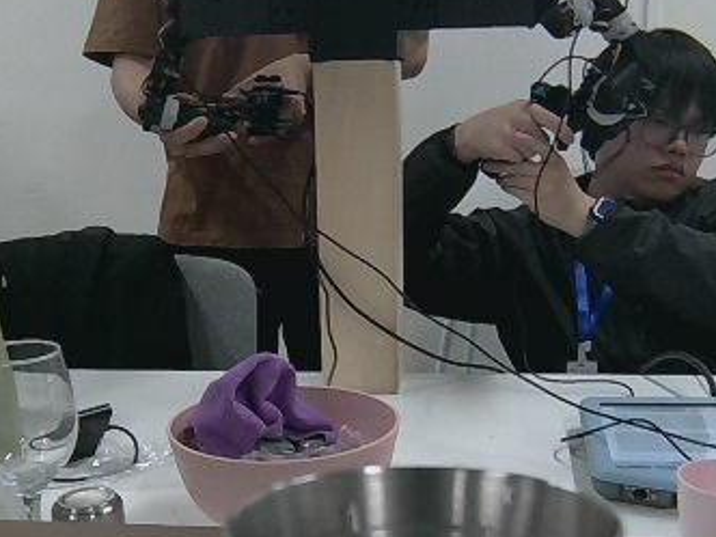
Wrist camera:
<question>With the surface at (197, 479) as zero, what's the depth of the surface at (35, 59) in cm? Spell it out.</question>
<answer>One hundred seventy-nine centimetres</answer>
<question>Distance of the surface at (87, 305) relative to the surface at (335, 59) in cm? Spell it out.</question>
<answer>Fifty-three centimetres</answer>
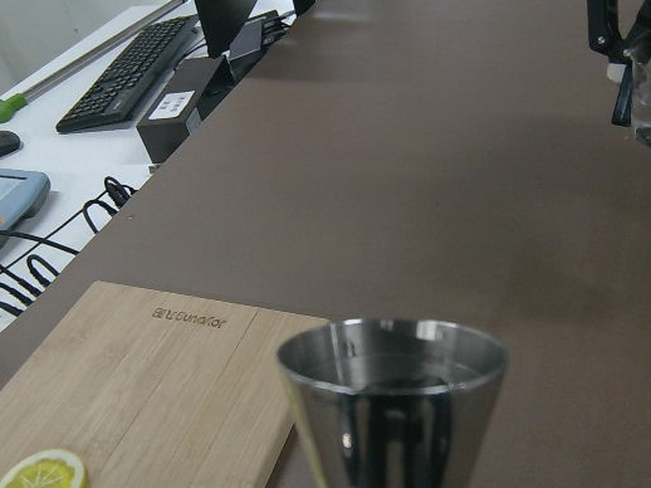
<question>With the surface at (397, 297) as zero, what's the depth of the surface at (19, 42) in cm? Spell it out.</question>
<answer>One hundred seventy-five centimetres</answer>
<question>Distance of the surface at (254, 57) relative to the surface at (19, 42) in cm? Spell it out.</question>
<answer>One hundred sixty-one centimetres</answer>
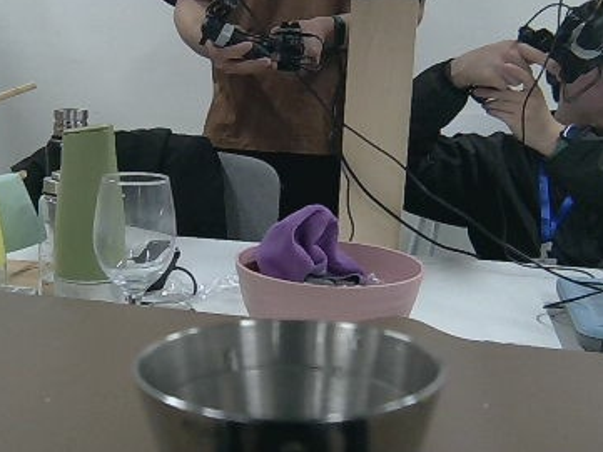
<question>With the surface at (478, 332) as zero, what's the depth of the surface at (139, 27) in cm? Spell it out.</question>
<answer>One hundred sixty-two centimetres</answer>
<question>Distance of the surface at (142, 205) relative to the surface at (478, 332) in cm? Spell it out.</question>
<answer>Forty-five centimetres</answer>
